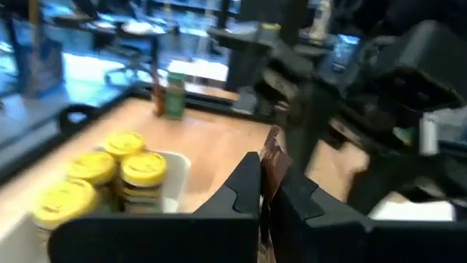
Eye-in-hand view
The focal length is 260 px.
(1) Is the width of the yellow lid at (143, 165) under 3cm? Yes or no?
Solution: No.
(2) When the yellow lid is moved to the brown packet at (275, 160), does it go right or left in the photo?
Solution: Right.
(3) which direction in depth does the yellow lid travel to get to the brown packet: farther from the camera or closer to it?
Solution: Closer.
